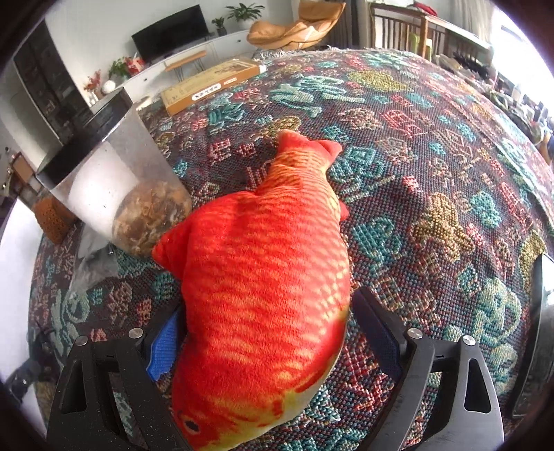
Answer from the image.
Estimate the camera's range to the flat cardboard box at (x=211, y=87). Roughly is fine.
Approximately 0.29 m
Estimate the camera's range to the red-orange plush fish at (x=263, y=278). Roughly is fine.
Approximately 0.08 m
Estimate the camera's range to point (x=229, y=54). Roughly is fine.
Approximately 1.80 m
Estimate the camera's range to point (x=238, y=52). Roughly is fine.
Approximately 1.81 m
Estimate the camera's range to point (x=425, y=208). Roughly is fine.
Approximately 0.13 m
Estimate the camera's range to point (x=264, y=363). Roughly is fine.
Approximately 0.06 m
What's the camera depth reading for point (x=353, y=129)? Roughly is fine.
Approximately 0.19 m
